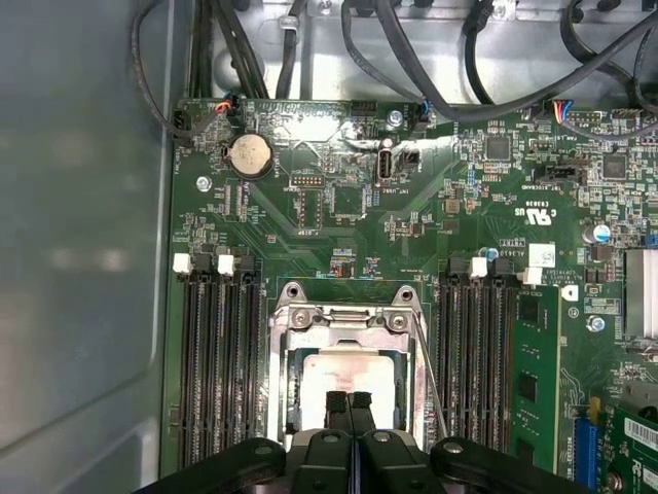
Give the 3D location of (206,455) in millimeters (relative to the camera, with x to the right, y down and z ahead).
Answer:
(-58, 98, 196)

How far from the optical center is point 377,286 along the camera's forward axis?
200 mm

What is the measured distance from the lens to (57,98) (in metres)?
0.12

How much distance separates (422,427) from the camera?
195 millimetres

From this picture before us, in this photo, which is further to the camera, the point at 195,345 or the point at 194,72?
the point at 194,72

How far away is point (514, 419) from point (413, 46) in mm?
195

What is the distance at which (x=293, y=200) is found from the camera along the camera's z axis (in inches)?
7.99

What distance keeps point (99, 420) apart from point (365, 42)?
21.6cm

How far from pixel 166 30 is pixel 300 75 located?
69 millimetres

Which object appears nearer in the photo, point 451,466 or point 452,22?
point 451,466

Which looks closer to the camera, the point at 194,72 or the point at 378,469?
the point at 378,469

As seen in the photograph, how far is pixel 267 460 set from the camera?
10.0 cm

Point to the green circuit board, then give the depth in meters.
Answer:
(329,221), 0.202 meters

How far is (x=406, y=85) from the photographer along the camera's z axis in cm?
21.8

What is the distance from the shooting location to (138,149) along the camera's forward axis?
174 millimetres

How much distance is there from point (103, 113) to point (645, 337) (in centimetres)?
25.0

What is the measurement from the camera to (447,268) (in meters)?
0.19

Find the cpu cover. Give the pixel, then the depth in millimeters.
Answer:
[345, 320], 194 millimeters

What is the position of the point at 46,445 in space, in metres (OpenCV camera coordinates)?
(-0.085, 0.059, 0.123)
